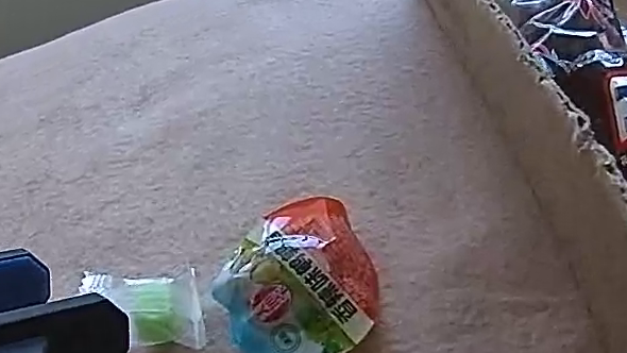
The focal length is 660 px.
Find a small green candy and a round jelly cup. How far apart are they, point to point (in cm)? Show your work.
Small green candy: pixel (159, 314), depth ~ 16.3 cm
Round jelly cup: pixel (298, 296), depth ~ 15.4 cm
Gap in the image plane ~ 3.5 cm
Depth gap = 16.3 - 15.4 = 0.9 cm
Straight-line distance = sqrt(gap in the image plane**2 + depth gap**2) = sqrt(3.5**2 + 0.9**2) = 3.6 cm
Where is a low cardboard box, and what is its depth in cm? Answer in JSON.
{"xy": [594, 184], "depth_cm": 10.2}
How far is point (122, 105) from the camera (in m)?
0.25
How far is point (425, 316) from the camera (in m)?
0.16
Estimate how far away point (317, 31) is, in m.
0.25
